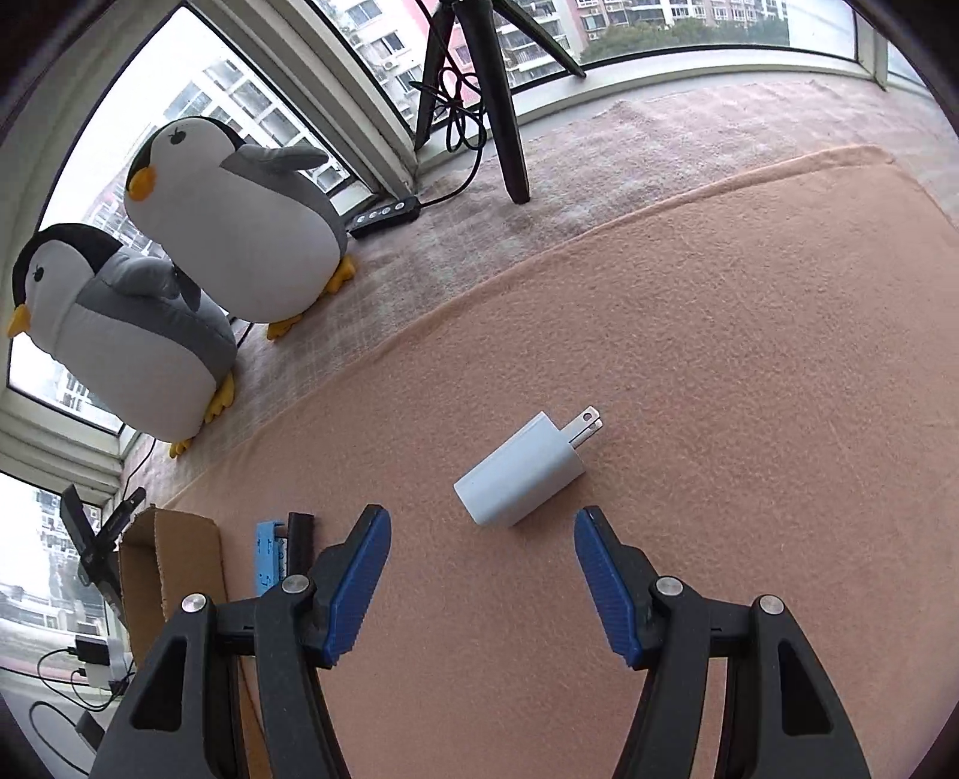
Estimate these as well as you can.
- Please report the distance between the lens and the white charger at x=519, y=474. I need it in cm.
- Approximately 13.5 centimeters.
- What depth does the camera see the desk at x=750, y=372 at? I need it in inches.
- I'd say 5.5 inches.
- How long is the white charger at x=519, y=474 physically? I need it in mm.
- Best guess, 63 millimeters.
